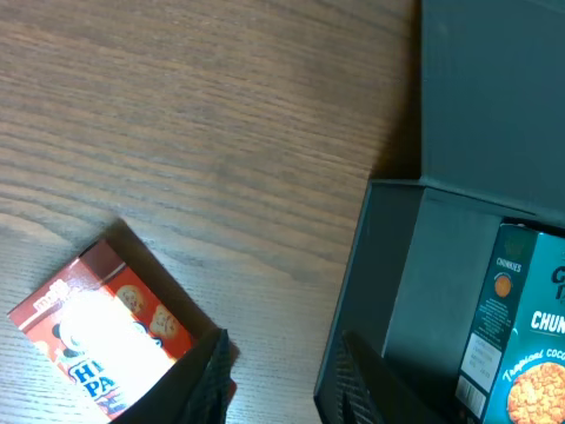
1. Looking at this frame, how far are the fingertips from the box seen at (553, 276)?
0.265 metres.
